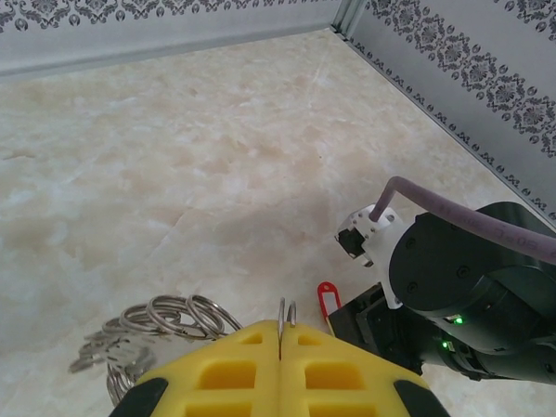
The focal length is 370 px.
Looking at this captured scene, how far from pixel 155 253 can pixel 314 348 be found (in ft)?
1.015

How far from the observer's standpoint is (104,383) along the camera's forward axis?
11.09 inches

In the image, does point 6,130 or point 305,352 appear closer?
point 305,352

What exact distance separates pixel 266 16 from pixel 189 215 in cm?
45.1

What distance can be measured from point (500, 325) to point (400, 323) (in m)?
0.103

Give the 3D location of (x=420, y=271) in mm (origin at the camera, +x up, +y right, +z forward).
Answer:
(-32, 72, 185)

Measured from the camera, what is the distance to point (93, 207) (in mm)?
365

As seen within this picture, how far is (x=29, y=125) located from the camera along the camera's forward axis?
0.399m

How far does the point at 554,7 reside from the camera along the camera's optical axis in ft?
1.767

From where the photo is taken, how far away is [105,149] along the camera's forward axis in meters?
0.410

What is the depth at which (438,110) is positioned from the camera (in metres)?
0.730

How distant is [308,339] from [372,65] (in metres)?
0.809

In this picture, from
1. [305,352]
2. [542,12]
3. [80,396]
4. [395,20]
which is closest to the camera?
[305,352]

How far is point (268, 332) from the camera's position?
0.274ft

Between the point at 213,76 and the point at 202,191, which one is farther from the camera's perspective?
the point at 213,76

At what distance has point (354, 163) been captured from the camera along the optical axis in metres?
0.517

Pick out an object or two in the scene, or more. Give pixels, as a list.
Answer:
- keyring (177,316)

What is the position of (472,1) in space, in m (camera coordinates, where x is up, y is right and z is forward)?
(0.352, 0.331, 0.612)
